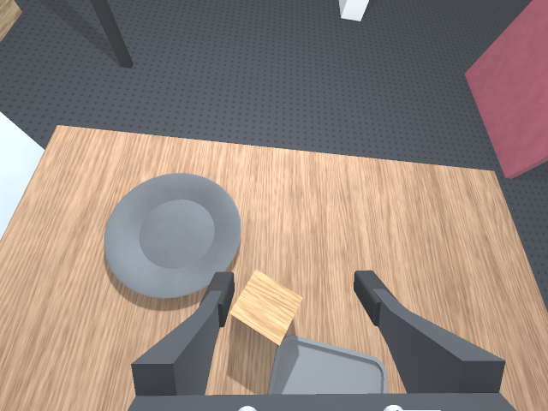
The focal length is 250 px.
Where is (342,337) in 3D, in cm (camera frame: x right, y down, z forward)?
(10.8, 20.7, 39.5)

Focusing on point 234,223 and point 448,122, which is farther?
point 448,122

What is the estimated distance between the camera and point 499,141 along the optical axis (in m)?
1.438

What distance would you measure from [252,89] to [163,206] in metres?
1.184

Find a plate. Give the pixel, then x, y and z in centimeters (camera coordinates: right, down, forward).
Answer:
(172, 235), at (-17.0, 5.1, 42.2)

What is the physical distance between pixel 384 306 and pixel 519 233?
1648mm

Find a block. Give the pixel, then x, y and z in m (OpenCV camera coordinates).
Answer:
[266, 306], at (-0.009, 0.129, 0.321)

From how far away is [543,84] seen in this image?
124.1cm

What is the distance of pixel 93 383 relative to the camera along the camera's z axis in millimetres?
335

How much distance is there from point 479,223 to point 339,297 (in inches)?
13.61

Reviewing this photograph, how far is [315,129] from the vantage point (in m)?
1.362

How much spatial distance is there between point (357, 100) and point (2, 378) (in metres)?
1.670

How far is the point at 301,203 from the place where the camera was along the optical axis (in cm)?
48.2

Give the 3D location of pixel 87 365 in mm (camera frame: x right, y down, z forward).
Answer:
(-252, 216, 342)

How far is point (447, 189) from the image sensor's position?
53.8 centimetres

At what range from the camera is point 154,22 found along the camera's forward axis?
1.547 metres

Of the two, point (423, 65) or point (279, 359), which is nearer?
point (279, 359)

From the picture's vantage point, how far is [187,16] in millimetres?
1608
